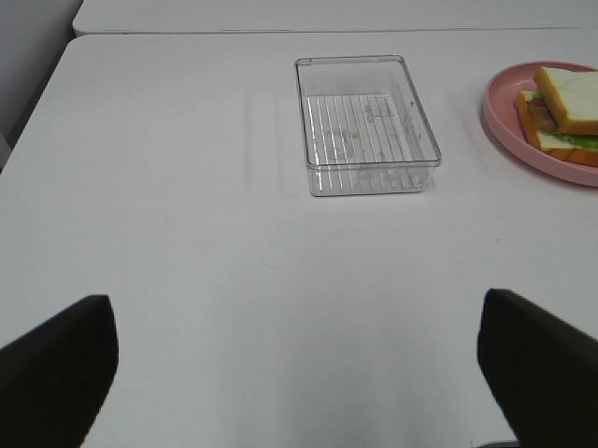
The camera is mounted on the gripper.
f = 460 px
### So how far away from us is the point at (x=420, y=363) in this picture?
around 36.3 centimeters

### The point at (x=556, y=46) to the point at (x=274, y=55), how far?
around 40.9 centimeters

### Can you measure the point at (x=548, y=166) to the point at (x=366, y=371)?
around 29.7 centimeters

